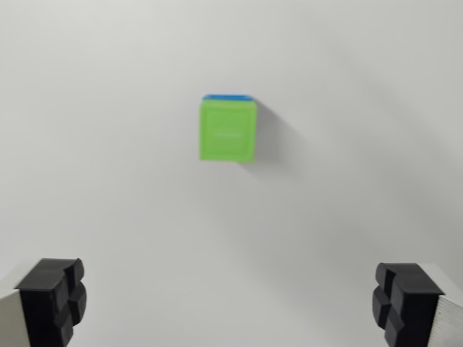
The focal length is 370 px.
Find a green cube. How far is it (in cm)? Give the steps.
Location: (228, 116)
Edges: (200, 127), (255, 128)
Size in pixels = sqrt((255 - 200)^2 + (128 - 127)^2) = 55 px
Actual size ≈ 5.3 cm
Distance from the camera = focal length * actual size / size in pixels = 370 * 5.3 / 55 = 35.7 cm
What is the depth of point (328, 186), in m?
0.48
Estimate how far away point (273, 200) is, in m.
0.48
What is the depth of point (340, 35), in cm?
42.8
